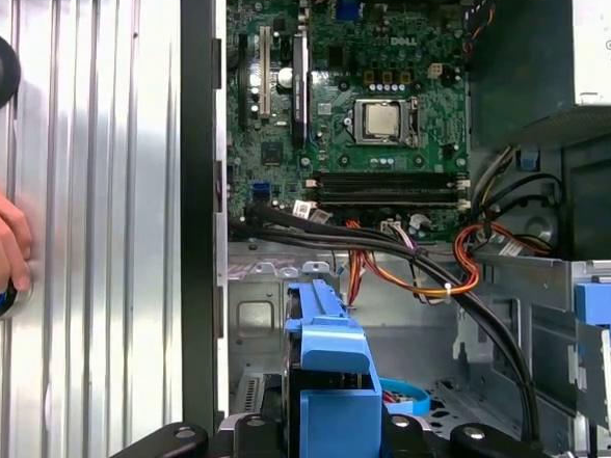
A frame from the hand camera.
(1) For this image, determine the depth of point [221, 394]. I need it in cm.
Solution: That's 25 cm.
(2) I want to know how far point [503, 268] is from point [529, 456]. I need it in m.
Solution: Looks like 0.28 m.
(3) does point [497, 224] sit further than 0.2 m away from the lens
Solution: Yep
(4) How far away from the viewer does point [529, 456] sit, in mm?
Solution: Point [529, 456] sits about 98 mm away.
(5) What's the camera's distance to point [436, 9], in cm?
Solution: 41 cm from the camera.
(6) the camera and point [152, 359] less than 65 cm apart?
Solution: Yep
